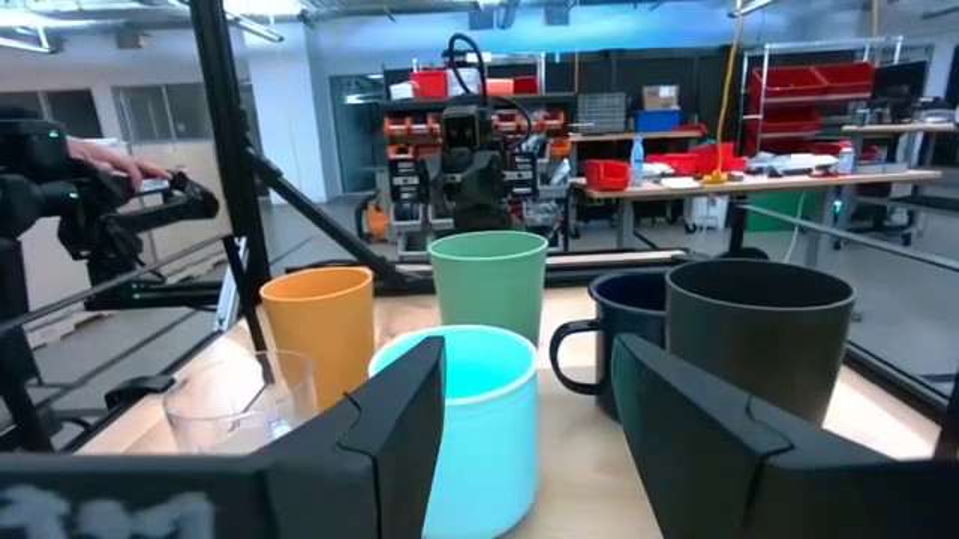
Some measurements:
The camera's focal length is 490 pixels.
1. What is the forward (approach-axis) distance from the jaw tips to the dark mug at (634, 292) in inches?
10.2 inches
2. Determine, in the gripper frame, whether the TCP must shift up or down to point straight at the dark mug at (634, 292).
down
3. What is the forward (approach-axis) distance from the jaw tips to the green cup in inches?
7.8 inches
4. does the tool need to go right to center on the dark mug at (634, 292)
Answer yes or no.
yes
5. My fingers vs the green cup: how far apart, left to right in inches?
left 0.3 inches
